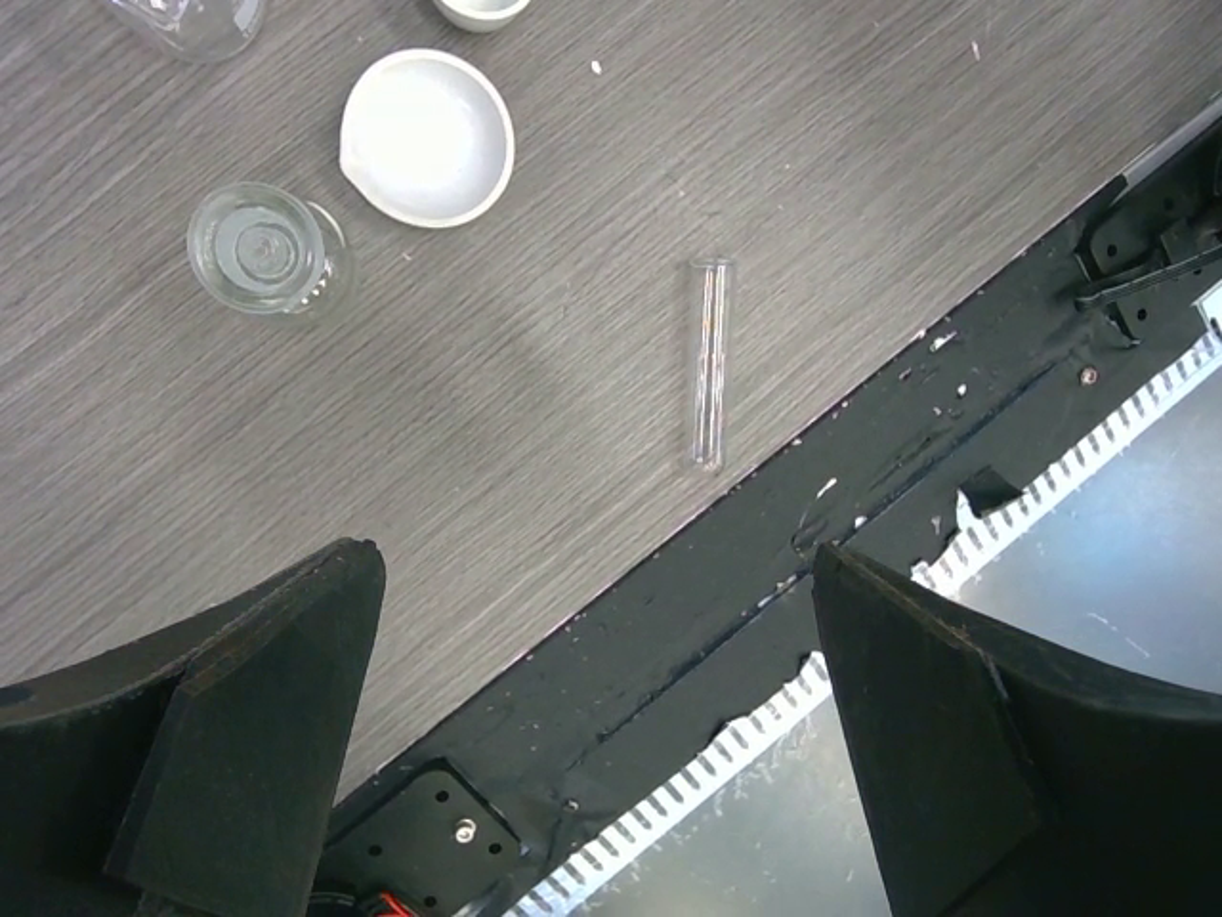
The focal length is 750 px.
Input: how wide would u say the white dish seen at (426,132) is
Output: Approximately 6.4 cm.
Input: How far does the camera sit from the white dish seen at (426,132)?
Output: Approximately 29.3 cm.
